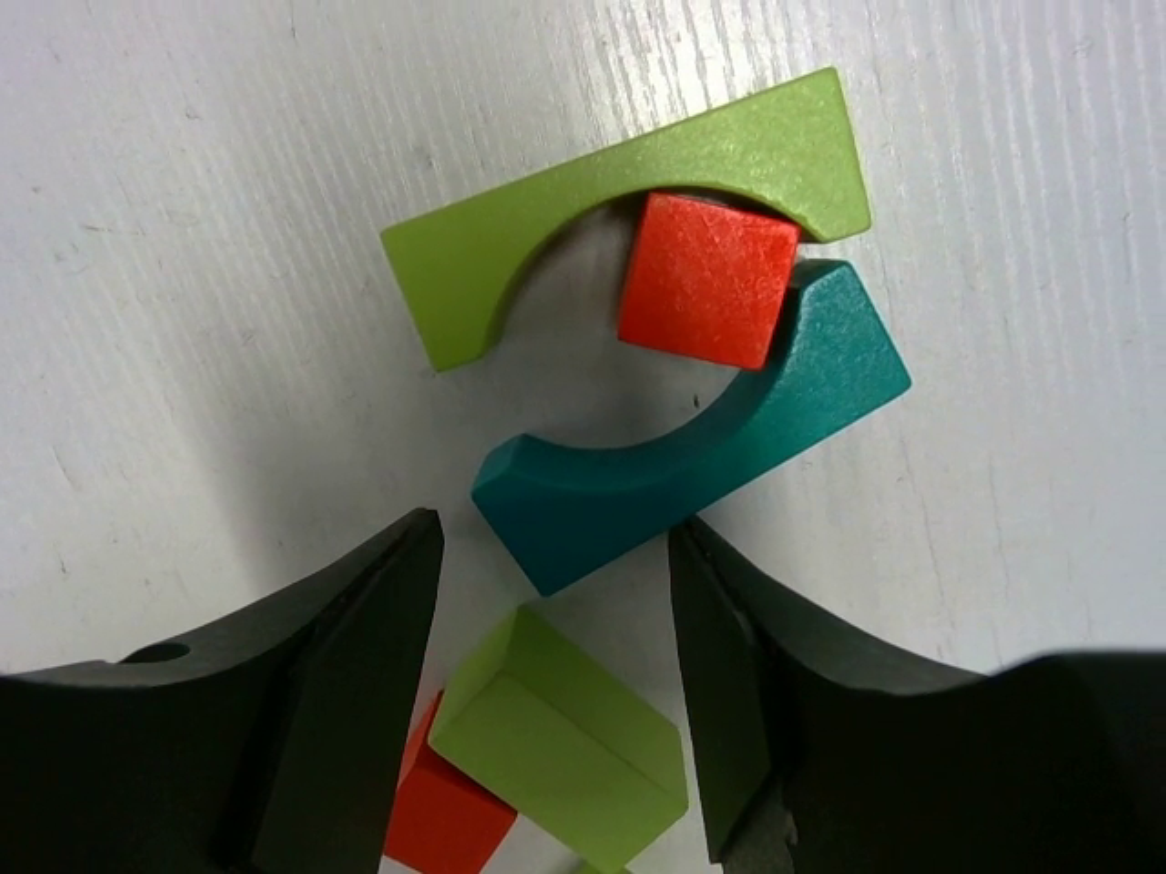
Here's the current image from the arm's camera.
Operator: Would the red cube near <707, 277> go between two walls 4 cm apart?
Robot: Yes.
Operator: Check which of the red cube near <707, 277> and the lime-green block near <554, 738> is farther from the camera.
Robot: The lime-green block.
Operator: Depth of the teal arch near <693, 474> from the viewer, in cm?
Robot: 12.4 cm.
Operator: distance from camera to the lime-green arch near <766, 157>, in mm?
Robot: 110 mm.
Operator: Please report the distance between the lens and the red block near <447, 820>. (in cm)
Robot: 14.6 cm.
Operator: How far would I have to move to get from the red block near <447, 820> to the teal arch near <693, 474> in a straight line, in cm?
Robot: 8.9 cm.
